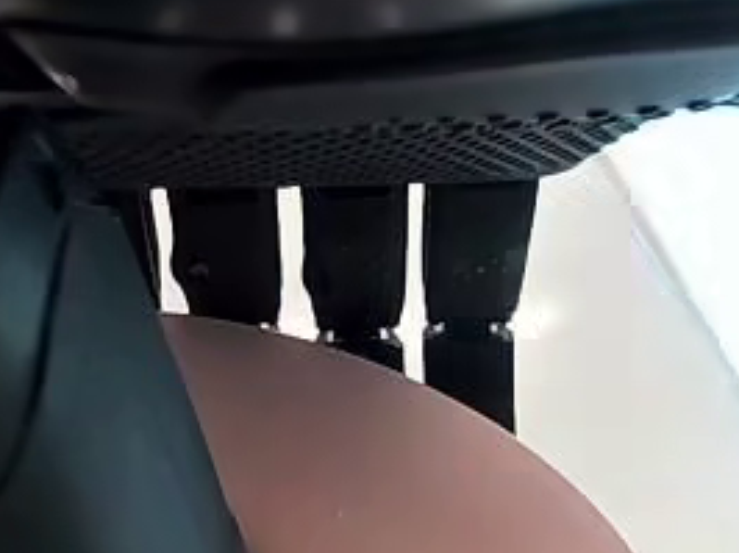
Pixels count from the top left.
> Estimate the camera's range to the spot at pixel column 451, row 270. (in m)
0.133 m.
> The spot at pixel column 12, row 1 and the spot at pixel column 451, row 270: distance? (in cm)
9.0 cm.
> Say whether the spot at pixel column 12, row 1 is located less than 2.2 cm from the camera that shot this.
No.
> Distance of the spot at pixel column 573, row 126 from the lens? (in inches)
3.0 in.
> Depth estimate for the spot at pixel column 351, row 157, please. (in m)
0.081 m.
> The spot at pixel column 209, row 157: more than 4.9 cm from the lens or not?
Yes.
